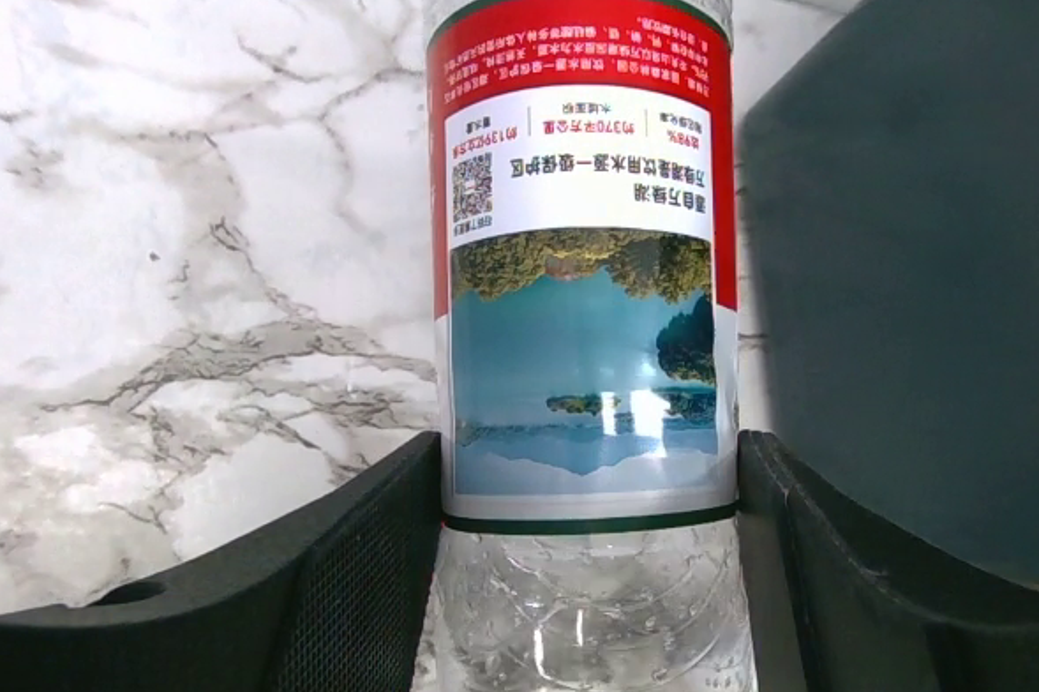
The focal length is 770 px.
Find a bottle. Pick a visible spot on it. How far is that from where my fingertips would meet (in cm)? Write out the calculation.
Where the fingertips would meet: at (590, 449), depth ≈ 14.9 cm
Bottle: at (591, 631), depth ≈ 12.8 cm
Ahead = object depth - fingertip depth = 12.8 - 14.9 = -2.1 cm
Right of the fingertips ≈ 0.1 cm
Down from the fingertips ≈ 2.8 cm
Distance = √(ahead² + right² + down²) = √((-2.1)² + 0.1² + 2.8²) = 3.5 cm
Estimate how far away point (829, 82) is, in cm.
30.0
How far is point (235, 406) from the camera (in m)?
0.268
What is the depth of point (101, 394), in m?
0.252
